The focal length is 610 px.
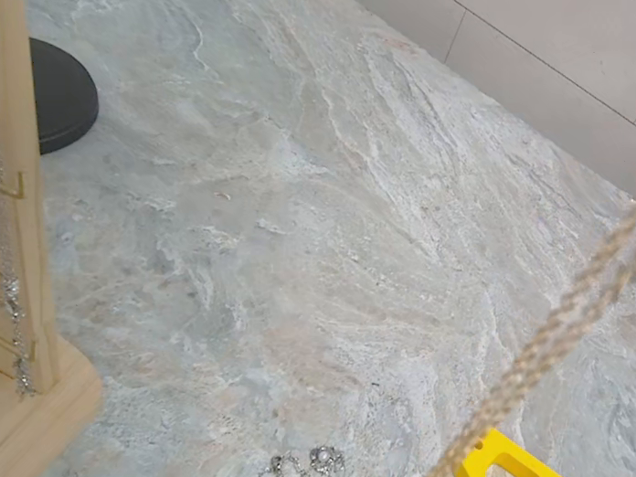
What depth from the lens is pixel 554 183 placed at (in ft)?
1.928

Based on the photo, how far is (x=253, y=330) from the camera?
0.419 meters

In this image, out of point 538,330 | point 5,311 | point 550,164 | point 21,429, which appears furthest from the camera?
point 550,164

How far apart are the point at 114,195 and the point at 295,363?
0.548ft

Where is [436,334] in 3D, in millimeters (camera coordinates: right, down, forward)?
(88, 66, 444)

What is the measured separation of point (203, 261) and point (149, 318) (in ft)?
0.171

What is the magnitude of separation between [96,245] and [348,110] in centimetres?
24.8

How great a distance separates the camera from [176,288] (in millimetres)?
428

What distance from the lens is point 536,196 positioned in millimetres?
571

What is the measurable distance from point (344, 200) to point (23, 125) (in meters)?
0.295

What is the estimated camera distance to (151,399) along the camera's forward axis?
1.243 feet

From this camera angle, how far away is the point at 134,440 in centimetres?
36.3

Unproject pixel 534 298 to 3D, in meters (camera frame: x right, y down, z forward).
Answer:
(0.180, 0.048, 0.486)

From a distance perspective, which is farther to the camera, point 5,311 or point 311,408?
point 311,408

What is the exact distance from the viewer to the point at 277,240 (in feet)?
1.537

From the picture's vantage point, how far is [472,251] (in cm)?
50.5

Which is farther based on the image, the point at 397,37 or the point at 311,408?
the point at 397,37
